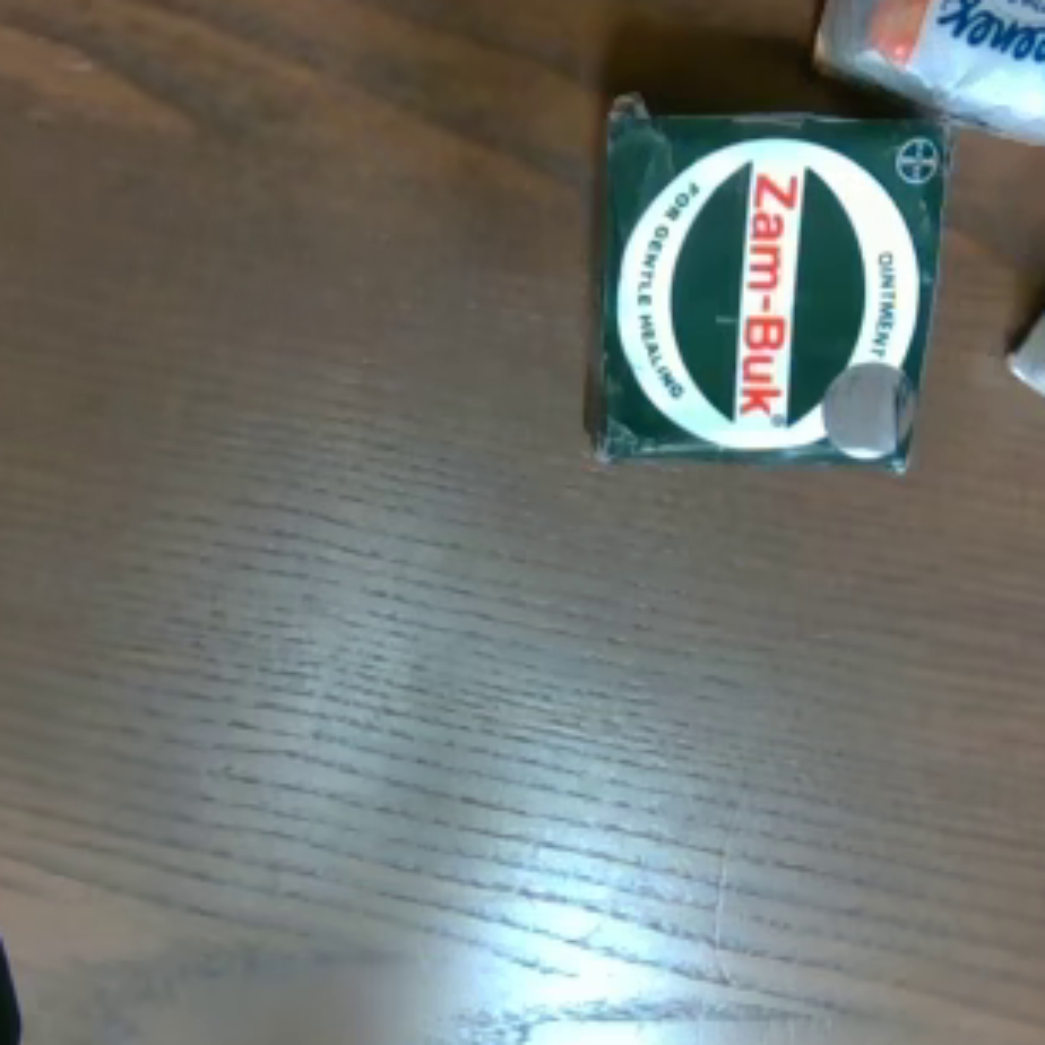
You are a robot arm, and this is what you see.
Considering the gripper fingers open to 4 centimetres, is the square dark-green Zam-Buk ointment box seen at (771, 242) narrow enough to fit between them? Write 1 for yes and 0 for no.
0
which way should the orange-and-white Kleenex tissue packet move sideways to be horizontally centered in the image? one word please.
left
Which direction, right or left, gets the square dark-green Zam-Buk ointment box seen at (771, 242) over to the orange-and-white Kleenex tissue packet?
right
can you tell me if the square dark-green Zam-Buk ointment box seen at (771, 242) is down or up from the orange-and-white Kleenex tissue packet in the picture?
down
